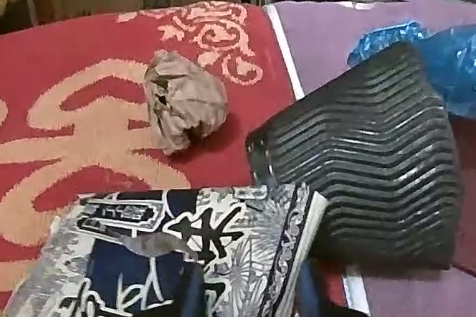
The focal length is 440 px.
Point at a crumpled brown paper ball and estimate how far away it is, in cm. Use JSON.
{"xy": [185, 111], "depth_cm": 20.6}
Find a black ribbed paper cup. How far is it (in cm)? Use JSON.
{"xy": [363, 191], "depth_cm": 14.8}
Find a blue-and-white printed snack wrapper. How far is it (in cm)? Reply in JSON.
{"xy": [247, 308], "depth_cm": 11.0}
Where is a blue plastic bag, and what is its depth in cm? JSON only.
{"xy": [472, 68], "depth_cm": 14.2}
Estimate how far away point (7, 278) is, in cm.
17.3
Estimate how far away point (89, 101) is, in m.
0.258
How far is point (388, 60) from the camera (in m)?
0.159
